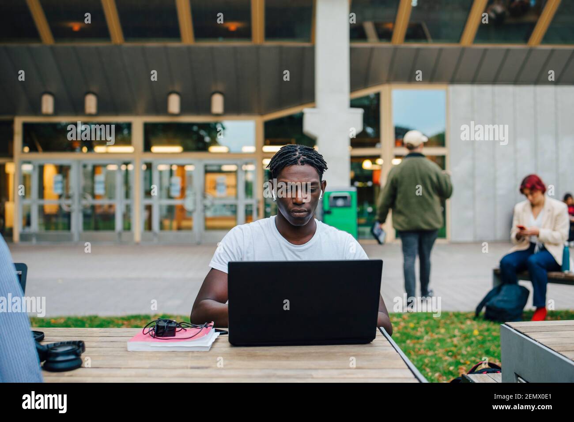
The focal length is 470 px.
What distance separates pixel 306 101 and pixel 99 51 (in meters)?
5.16

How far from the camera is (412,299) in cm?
526

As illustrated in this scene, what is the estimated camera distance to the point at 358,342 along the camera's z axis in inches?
65.2

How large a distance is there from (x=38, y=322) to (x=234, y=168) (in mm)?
8543

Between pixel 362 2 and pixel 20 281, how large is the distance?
34.2 ft

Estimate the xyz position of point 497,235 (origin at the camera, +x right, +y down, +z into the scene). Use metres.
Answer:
(5.40, 0.63, 12.06)

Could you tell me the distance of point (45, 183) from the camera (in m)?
12.8

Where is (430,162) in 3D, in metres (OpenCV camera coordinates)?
(1.65, -0.56, 5.41)

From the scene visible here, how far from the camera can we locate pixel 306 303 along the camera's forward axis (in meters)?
1.53

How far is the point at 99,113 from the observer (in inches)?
495

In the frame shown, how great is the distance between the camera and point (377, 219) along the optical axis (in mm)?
5652

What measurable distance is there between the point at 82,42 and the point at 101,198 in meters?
4.05

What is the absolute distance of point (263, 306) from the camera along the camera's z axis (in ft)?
5.00

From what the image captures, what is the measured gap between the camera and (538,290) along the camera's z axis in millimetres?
4559

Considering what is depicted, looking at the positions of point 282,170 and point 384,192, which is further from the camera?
point 384,192

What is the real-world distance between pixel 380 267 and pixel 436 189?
4.18 meters

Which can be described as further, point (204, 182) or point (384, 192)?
point (204, 182)

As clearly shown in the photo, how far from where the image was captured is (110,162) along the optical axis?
41.8 ft

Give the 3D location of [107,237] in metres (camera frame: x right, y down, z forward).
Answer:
(-4.89, 0.72, 12.80)

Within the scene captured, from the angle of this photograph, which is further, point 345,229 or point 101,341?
point 345,229

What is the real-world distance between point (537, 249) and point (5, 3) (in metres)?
11.6
